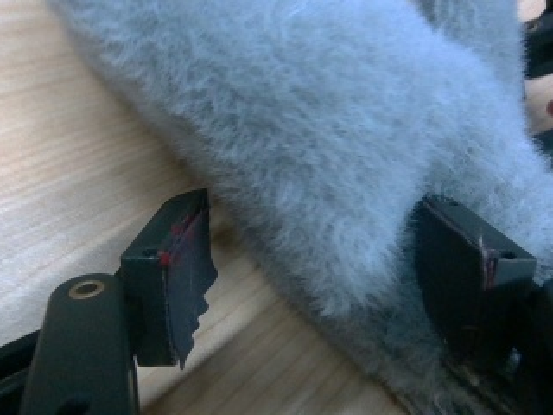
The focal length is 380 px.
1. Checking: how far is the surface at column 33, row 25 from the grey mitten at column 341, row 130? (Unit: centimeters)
about 11.3 cm
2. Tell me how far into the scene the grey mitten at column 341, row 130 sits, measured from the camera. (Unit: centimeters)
about 8.5 cm
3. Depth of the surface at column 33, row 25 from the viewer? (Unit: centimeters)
about 12.5 cm
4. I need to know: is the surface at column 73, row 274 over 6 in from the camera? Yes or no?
no
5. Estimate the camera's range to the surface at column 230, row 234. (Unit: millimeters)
about 108 mm
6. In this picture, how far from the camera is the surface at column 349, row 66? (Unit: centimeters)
about 8.7 cm
